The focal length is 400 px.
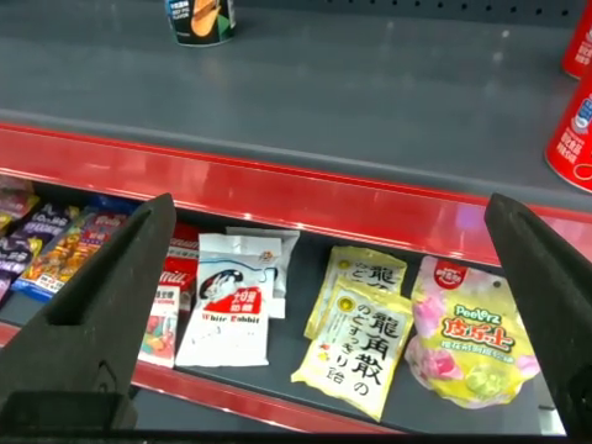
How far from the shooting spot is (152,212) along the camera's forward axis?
0.11m

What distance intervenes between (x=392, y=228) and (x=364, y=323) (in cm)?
40.1

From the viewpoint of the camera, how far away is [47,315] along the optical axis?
0.08 m

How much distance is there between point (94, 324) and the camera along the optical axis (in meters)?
0.08

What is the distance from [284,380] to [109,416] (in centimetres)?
55.1

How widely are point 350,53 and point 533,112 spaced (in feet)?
0.55

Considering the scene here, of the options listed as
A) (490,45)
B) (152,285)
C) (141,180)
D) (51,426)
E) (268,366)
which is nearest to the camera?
(51,426)

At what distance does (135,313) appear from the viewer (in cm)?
9.9

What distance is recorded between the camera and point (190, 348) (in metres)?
0.60

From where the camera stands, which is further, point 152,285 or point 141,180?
point 141,180

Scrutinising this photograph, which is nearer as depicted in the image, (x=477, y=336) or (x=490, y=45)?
(x=490, y=45)

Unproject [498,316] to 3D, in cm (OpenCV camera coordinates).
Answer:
(23.6, 11.0, 46.5)

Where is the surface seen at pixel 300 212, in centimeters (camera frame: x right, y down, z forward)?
(0.3, -0.6, 25.4)

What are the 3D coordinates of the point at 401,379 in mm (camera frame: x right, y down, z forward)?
(152, 226, 575)

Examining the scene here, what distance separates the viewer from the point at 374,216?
0.24 m

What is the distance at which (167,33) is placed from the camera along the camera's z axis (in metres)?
0.43

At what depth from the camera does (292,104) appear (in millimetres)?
301

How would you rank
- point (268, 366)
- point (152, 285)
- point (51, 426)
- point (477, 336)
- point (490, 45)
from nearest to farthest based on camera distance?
point (51, 426), point (152, 285), point (490, 45), point (477, 336), point (268, 366)

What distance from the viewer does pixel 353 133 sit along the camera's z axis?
0.27 meters

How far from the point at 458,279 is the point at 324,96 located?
285 mm

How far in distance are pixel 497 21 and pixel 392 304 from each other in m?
0.41

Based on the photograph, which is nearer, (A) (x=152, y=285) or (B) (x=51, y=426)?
(B) (x=51, y=426)
